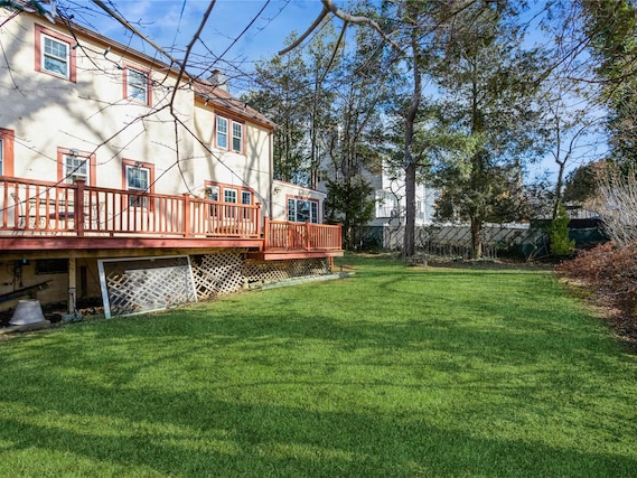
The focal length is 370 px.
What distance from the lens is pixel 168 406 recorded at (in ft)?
10.2

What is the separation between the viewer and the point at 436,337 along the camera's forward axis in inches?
203

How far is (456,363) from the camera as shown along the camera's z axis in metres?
4.16

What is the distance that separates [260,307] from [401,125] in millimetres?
16689

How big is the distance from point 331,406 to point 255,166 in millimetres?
11953

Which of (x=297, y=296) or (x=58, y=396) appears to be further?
(x=297, y=296)

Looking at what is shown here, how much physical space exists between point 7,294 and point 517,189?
20423 millimetres

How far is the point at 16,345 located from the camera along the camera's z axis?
15.9 feet

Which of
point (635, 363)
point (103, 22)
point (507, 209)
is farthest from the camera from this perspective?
point (507, 209)

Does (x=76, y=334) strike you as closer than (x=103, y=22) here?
No

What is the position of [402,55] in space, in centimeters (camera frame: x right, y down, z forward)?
(66, -145, 295)

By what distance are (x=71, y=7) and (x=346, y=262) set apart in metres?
15.3

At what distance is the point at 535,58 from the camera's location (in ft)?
10.5

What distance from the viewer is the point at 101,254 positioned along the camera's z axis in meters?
6.89

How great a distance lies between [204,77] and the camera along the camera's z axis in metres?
2.82

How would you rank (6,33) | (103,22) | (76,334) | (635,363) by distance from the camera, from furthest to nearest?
1. (6,33)
2. (76,334)
3. (635,363)
4. (103,22)

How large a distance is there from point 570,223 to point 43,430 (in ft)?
72.2

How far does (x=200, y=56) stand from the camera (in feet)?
8.07

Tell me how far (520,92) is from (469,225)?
18.9 m

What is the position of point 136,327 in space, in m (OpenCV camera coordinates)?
(-2.84, 1.38, 5.71)

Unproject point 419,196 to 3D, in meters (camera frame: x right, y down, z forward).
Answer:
(7.79, -3.29, 28.89)

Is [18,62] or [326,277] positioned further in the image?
[326,277]

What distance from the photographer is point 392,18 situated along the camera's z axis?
2846 millimetres
